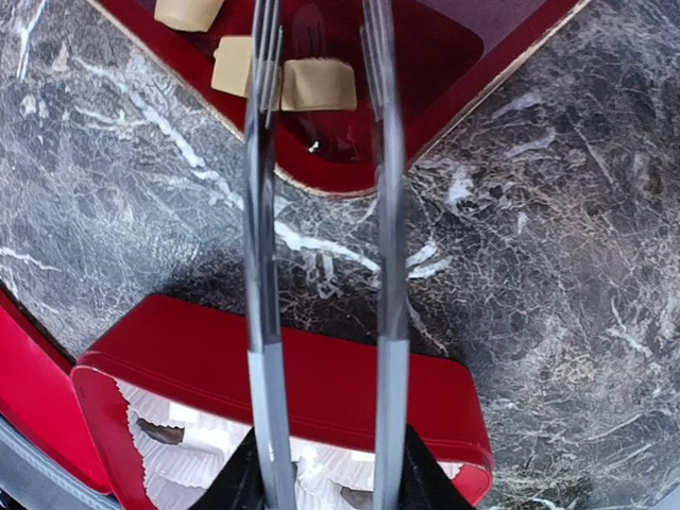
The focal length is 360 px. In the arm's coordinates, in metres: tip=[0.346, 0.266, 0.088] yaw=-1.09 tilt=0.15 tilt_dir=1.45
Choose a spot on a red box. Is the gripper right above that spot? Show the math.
Red box: at (320, 384)
Spot straight below the gripper: (351, 315)
Error right in the image ≈ -0.010 m
Error up in the image ≈ -0.014 m
Image right, in the arm's axes = (cos(yaw), sin(yaw)) = (cos(-1.09), sin(-1.09)) = (0.462, -0.887)
Image up, in the arm's axes = (-sin(yaw), cos(yaw)) = (0.887, 0.462)
Move = error right × image right + error up × image up = -0.010 × (0.462, -0.887) + (-0.014) × (0.887, 0.462) = (-0.017, 0.002) m
New position = tip + move = (0.346, 0.266) + (-0.017, 0.002) = (0.329, 0.268) m
Distance to move = √((-0.017)² + 0.002²) = 0.017 m
Lined up (within 0.02 m)? 0.017 < 0.02, so yes
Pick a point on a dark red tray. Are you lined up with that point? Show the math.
Dark red tray: at (446, 64)
Spot straight below the gripper: (351, 315)
Error right in the image ≈ 0.034 m
Error up in the image ≈ 0.105 m
Image right, in the arm's axes = (cos(yaw), sin(yaw)) = (cos(-1.09), sin(-1.09)) = (0.462, -0.887)
Image up, in the arm's axes = (-sin(yaw), cos(yaw)) = (0.887, 0.462)
Move = error right × image right + error up × image up = 0.034 × (0.462, -0.887) + 0.105 × (0.887, 0.462) = (0.109, 0.018) m
New position = tip + move = (0.346, 0.266) + (0.109, 0.018) = (0.455, 0.284) m
Distance to move = √(0.109² + 0.018²) = 0.110 m
Lined up (within 0.02 m)? 0.110 ≥ 0.02, so no
